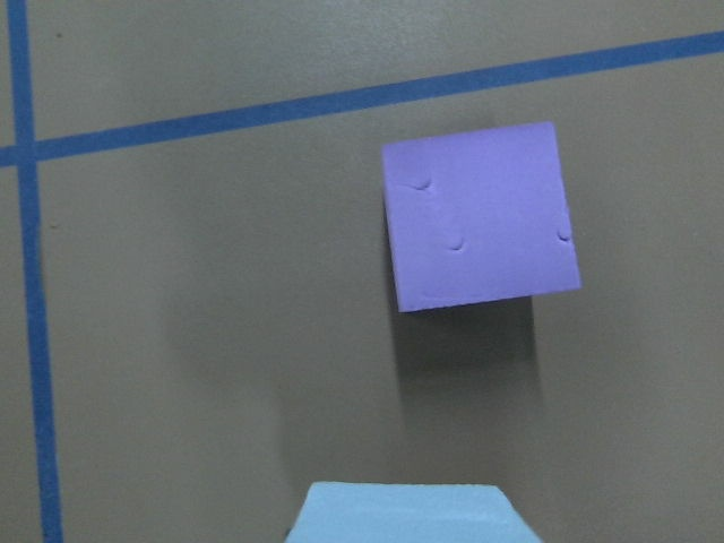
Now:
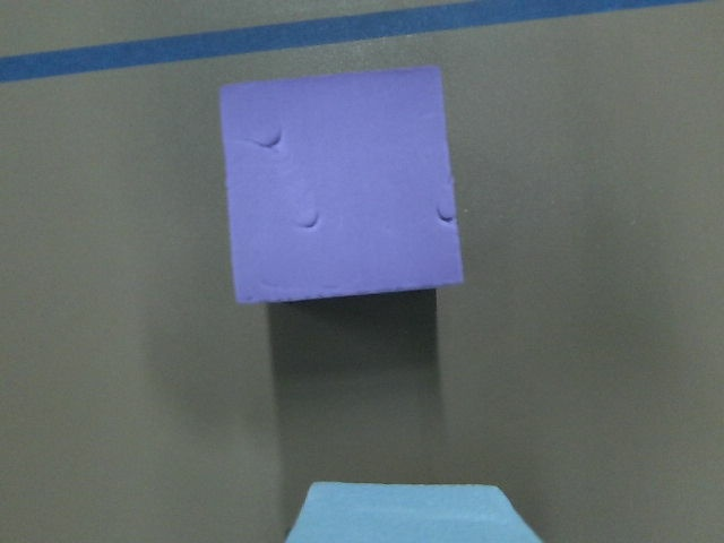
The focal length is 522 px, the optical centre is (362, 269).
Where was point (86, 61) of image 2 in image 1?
[232, 119]
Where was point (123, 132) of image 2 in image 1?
[266, 176]
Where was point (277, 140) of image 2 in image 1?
[428, 184]
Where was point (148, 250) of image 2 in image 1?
[290, 272]
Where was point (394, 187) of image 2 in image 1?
[522, 216]
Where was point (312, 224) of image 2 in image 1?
[459, 247]
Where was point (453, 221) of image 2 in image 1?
[569, 240]
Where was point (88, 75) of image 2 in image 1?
[235, 130]
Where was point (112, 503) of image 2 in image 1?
[267, 485]
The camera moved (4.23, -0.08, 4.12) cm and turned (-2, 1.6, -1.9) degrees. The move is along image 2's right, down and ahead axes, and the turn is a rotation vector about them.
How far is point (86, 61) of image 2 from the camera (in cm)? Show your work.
Same point in image 1: (232, 119)
Lens distortion: small
Corrected for the turn = (232, 119) rotated by (2, -1.6, 1.9) degrees = (220, 93)
Disparity in x = 220 - 86 = 134 px
Pixels from centre = 220 - 362 = -142 px
Depth = (focal length × move right - pixels from centre × move ahead) / disparity = (522 × 4.23 - (-142) × 4.12) / 134 = (2208.06 - (-585.04)) / 134 = 2793.1 / 134 = 20.8 cm
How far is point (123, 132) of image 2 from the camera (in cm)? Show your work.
Same point in image 1: (266, 176)
Lens distortion: small
Corrected for the turn = (266, 176) rotated by (2, -1.6, 1.9) degrees = (254, 153)
Disparity in x = 254 - 123 = 131 px
Pixels from centre = 254 - 362 = -108 px
Depth = (focal length × move right - pixels from centre × move ahead) / disparity = (522 × 4.23 - (-108) × 4.12) / 131 = (2208.06 - (-444.96)) / 131 = 2653.02 / 131 = 20.3 cm
